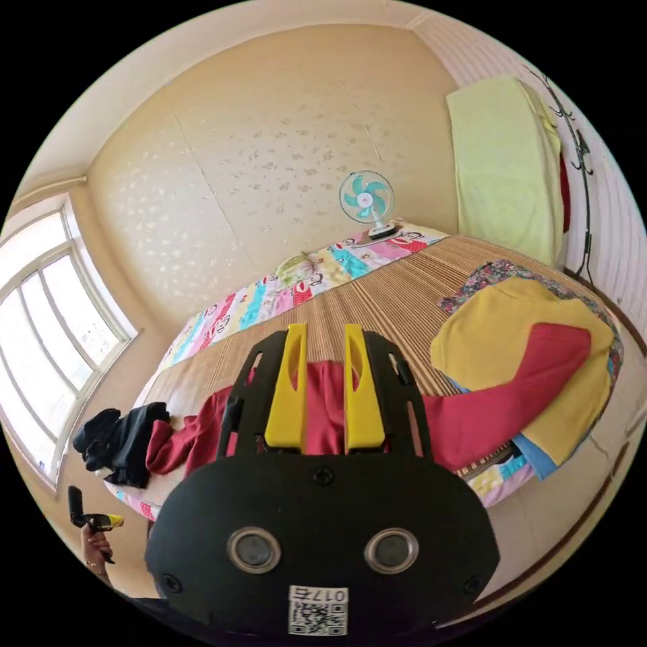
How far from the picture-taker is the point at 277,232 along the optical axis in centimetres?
155.2

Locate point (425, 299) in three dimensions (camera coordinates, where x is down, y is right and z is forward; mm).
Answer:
(-113, 372, 634)

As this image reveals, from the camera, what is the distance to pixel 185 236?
1403 millimetres

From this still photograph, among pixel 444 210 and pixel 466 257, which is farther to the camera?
pixel 444 210

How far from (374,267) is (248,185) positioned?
1.340 meters

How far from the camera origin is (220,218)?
1.397m

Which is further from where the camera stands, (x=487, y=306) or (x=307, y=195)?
(x=307, y=195)

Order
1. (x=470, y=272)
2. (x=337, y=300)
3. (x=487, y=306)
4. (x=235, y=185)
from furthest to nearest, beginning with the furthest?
1. (x=235, y=185)
2. (x=337, y=300)
3. (x=470, y=272)
4. (x=487, y=306)

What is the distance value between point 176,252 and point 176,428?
1.692 metres

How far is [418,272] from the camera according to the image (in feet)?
2.556

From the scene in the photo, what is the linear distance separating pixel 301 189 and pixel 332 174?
0.297m

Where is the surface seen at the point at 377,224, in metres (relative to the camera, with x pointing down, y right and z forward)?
(-0.872, 0.435, 1.389)

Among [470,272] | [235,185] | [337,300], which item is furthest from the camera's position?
[235,185]

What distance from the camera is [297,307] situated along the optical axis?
1009 millimetres

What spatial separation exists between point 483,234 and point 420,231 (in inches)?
33.47

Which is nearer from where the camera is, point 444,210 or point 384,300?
point 384,300

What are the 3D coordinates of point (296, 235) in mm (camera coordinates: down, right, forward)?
(-862, -253, 1588)

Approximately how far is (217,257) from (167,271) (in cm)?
62.6

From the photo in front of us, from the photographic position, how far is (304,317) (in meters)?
0.893

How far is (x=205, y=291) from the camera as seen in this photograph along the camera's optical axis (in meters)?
1.726

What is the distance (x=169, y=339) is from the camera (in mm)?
1863

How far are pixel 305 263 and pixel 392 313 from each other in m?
0.950

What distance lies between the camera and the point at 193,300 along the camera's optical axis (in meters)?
1.748
